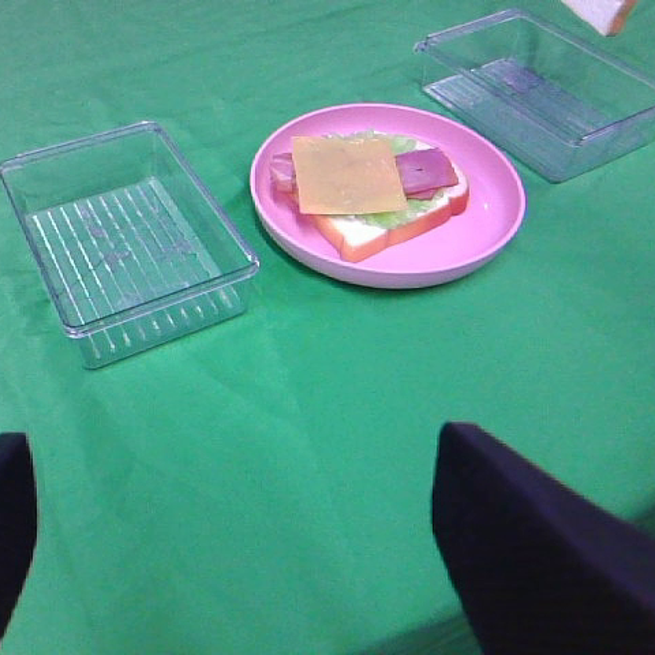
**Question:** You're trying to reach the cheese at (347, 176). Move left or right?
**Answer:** Right.

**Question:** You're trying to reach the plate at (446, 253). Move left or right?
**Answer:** Right.

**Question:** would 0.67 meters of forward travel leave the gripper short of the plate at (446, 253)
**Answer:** no

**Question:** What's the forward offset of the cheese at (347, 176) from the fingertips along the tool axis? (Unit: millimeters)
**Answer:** Looks like 423 millimeters.

